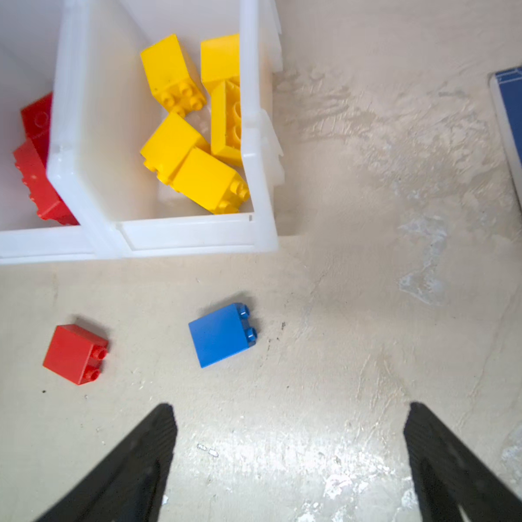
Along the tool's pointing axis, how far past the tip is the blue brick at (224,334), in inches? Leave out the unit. 4.0
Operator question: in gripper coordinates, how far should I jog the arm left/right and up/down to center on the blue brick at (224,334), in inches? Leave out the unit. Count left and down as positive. 1.8, 2.0
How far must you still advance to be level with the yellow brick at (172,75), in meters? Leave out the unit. 0.193
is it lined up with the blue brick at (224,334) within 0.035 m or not No
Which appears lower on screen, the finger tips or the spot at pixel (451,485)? The spot at pixel (451,485)
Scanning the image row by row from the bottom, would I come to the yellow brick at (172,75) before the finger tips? No
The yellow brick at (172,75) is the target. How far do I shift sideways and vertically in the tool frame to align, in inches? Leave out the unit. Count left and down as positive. 3.4, -4.0
